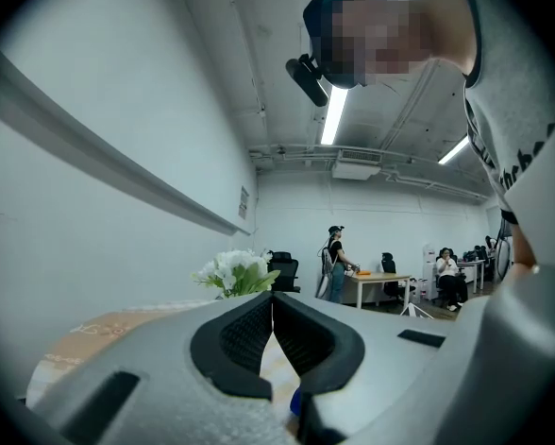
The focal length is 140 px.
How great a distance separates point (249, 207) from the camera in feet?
8.937

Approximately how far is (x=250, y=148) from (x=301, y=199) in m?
1.549

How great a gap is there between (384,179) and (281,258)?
3240mm

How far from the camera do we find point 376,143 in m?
2.530

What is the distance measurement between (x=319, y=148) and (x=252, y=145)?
1406 millimetres

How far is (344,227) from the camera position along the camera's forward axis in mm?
2956

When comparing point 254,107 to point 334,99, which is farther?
point 254,107

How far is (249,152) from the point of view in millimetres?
2571

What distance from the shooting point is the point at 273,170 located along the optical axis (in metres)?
3.352

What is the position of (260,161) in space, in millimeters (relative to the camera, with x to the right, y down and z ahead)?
(-387, -1390, 3038)

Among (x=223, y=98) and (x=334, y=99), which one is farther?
(x=334, y=99)

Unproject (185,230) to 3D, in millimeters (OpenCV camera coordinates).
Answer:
(-918, 78, 1261)

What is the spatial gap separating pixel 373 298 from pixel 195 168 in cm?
401.9

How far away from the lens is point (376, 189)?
9.989ft

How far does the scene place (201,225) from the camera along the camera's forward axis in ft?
4.998

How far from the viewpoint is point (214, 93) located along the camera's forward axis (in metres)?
1.139

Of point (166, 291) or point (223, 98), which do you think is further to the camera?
point (223, 98)

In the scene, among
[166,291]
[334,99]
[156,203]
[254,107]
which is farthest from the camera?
[254,107]

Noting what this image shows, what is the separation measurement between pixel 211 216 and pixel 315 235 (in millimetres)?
2128

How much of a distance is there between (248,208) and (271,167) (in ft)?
4.230

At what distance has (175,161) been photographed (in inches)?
34.42

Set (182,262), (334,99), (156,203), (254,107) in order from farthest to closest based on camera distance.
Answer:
(254,107)
(334,99)
(182,262)
(156,203)

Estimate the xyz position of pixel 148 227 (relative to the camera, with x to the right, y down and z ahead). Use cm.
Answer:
(-96.9, 3.9, 84.0)
